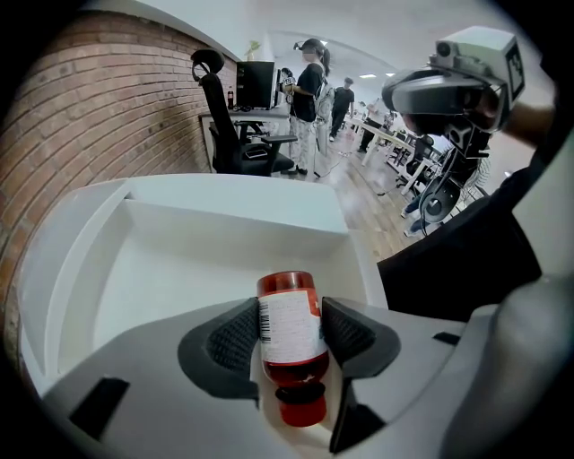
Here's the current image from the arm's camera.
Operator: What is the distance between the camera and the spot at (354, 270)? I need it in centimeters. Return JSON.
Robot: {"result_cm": 10.2}
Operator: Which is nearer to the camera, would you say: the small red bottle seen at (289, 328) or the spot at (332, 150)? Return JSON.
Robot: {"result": "small red bottle seen at (289, 328)"}
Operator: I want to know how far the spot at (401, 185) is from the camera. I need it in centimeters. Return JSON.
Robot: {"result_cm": 220.5}
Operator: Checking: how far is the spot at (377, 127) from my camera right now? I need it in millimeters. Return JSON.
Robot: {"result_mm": 2124}
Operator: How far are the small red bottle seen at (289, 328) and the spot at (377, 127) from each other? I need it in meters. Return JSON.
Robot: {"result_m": 3.571}
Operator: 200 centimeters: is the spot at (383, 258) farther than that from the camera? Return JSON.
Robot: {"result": false}
